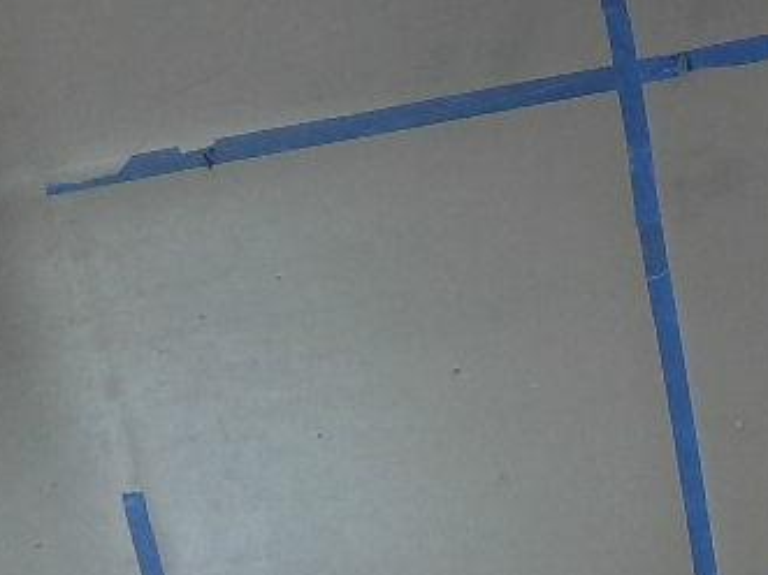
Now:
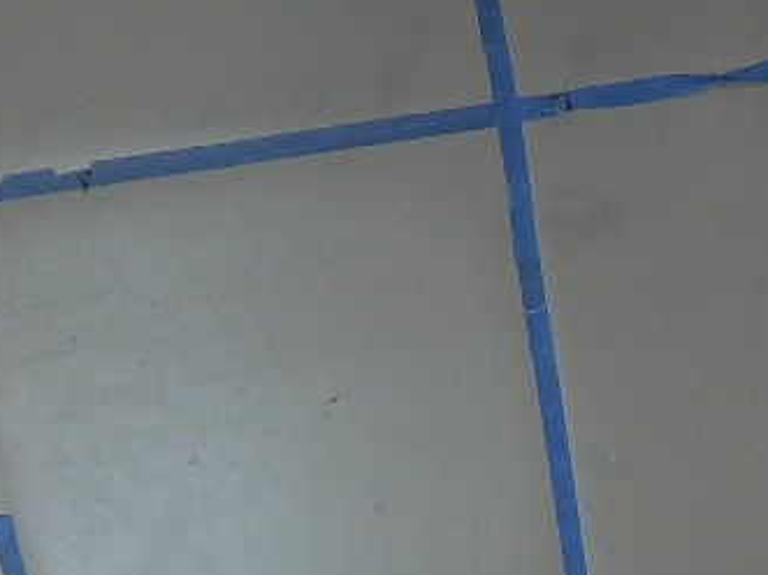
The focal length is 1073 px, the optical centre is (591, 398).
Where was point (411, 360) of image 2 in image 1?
[534, 329]
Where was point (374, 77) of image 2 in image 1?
[493, 44]
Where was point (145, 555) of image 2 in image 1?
[273, 530]
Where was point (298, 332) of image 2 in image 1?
[420, 304]
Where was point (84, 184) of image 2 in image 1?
[209, 161]
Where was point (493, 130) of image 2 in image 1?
[613, 94]
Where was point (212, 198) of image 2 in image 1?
[334, 171]
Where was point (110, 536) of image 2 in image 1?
[239, 512]
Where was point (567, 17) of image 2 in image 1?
out of view
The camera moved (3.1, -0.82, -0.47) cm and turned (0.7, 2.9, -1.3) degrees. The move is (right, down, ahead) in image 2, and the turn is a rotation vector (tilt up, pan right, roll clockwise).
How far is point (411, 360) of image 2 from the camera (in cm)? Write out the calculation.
Same point in image 1: (534, 329)
Lens distortion: small
Corrected for the turn = (534, 329) rotated by (-0.7, -2.9, 1.3) degrees = (481, 340)
Shift in x = 481 − 411 = 70 px
Pixels from centre = 481 − 591 = -110 px
Depth = (focal length × move right − pixels from centre × move ahead) / shift = (1073 × 3.1 − (-110) × (-0.47)) / 70 = (3326.3 − 51.7) / 70 = 3274.6 / 70 = 46.8 cm
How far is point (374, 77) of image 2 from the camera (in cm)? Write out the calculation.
Same point in image 1: (493, 44)
Lens distortion: small
Corrected for the turn = (493, 44) rotated by (-0.7, -2.9, 1.3) degrees = (446, 54)
Shift in x = 446 − 374 = 72 px
Pixels from centre = 446 − 591 = -145 px
Depth = (focal length × move right − pixels from centre × move ahead) / shift = (1073 × 3.1 − (-145) × (-0.47)) / 72 = (3326.3 − 68.15) / 72 = 3258.15 / 72 = 45.3 cm
